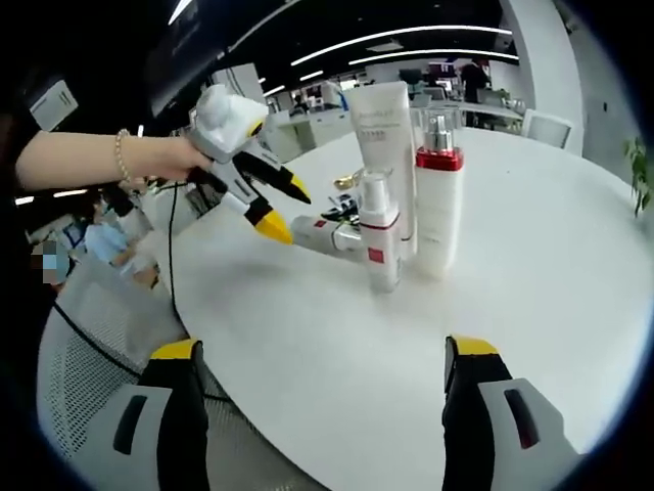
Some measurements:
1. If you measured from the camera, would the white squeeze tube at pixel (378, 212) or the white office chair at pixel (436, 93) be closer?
The white squeeze tube
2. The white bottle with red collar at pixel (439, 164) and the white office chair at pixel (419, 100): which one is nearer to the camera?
The white bottle with red collar
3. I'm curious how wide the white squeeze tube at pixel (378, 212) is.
3.2 cm
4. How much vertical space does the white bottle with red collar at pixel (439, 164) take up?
15.7 cm
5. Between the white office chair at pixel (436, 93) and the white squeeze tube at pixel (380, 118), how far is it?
406.4 cm
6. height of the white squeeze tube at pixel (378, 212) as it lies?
11.8 cm
